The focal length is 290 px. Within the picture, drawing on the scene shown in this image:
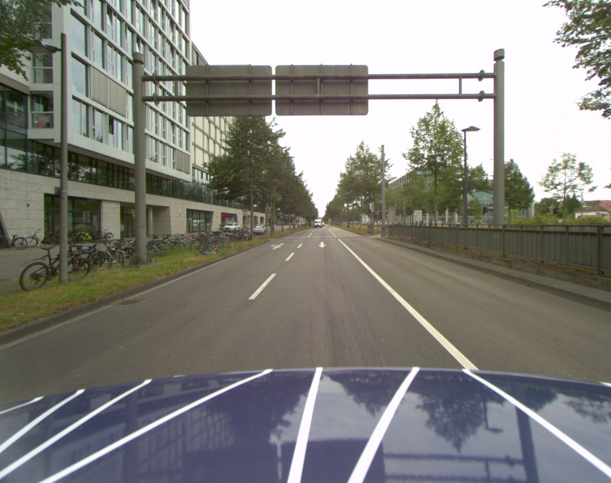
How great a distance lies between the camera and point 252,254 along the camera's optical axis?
15.9 meters

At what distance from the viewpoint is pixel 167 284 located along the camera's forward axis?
28.1ft

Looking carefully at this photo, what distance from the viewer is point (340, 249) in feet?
54.9

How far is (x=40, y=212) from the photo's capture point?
65.9 feet

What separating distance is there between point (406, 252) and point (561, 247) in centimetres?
862

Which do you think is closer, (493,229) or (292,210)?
(493,229)

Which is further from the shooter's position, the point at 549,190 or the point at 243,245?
the point at 549,190

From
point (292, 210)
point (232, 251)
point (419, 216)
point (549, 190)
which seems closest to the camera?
point (232, 251)

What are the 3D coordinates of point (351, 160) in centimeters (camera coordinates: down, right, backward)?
(-996, 574, -3424)

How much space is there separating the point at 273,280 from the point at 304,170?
35.7 metres

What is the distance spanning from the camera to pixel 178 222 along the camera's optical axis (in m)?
38.5

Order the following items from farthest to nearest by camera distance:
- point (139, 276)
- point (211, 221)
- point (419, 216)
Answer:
point (419, 216), point (211, 221), point (139, 276)

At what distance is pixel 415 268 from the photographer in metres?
9.77

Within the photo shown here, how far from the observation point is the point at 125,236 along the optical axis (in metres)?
32.2

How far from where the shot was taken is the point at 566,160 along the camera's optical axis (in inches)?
1192

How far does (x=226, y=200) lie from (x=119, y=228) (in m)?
11.7

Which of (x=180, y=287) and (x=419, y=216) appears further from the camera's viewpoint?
(x=419, y=216)

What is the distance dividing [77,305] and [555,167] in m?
42.9

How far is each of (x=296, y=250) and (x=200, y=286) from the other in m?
9.15

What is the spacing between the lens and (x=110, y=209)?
1055 inches

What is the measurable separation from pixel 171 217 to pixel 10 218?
18.5m

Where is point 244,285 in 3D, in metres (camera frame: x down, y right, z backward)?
(1.21, -1.67, -8.12)

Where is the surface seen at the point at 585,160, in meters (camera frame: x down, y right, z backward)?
(-9.27, 32.35, -30.75)
